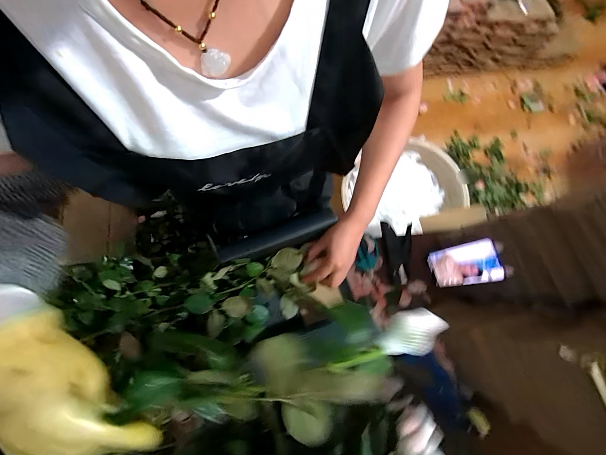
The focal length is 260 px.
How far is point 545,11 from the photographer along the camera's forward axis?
1.402 metres

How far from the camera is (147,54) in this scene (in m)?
0.175

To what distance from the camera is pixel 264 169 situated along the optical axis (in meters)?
0.300

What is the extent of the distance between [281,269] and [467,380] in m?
0.434

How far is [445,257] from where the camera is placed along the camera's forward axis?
58.3 centimetres

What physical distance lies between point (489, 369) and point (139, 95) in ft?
2.022

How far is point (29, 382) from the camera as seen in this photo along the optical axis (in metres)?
0.209

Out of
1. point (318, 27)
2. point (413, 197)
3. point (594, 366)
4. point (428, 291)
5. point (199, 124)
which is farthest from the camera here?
point (413, 197)

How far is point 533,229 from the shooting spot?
41.5cm

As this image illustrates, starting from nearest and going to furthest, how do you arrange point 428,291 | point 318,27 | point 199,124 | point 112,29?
point 112,29, point 318,27, point 199,124, point 428,291

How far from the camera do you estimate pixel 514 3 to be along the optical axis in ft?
4.762

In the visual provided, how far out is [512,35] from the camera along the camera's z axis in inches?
58.38

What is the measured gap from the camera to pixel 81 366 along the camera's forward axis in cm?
23.8

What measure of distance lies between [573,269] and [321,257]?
366mm

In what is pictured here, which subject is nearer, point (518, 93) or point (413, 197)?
point (413, 197)

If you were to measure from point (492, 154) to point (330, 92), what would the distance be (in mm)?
1907

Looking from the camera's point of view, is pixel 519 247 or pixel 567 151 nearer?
pixel 519 247

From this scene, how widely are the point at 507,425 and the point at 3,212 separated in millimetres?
760

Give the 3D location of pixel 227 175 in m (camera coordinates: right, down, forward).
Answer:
(-0.082, -0.055, 0.282)

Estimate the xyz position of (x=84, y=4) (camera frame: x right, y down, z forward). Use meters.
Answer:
(-0.124, -0.126, 0.148)

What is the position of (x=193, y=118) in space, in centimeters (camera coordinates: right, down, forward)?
(-9.3, -9.2, 22.1)

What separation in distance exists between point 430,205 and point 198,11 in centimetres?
129.1
